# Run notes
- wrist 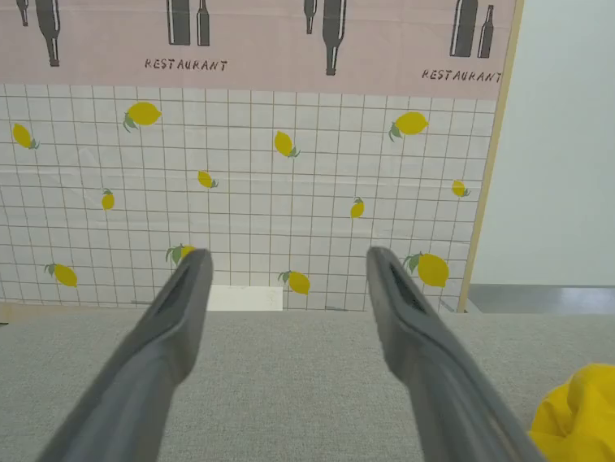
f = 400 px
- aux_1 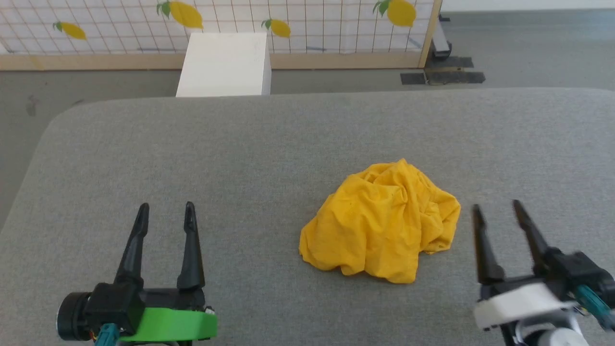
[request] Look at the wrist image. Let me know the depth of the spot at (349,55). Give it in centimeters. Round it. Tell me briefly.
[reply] Close to 85 cm.
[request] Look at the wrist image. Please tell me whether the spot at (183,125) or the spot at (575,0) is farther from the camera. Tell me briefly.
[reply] Probably the spot at (575,0).
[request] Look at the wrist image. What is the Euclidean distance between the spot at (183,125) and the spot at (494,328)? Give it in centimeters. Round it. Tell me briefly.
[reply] Around 71 cm, point to point.
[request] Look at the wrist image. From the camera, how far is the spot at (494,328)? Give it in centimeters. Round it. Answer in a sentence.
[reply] I'd say 48 cm.
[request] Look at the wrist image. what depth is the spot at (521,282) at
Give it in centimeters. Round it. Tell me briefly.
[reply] Depth: 127 cm.
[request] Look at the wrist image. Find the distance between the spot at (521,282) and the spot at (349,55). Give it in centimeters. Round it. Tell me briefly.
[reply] Around 89 cm, point to point.
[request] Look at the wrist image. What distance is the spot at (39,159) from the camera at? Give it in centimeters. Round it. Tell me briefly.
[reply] 85 cm, roughly.
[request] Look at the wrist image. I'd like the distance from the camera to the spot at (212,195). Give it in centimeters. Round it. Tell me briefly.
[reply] Looks like 92 cm.
